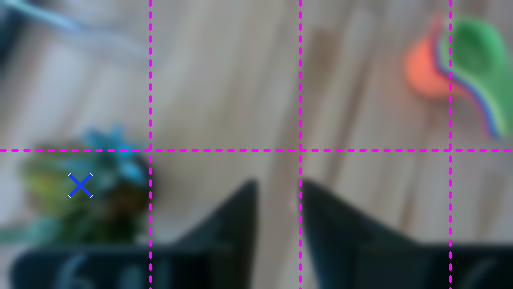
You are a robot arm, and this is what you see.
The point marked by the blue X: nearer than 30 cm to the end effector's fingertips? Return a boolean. True
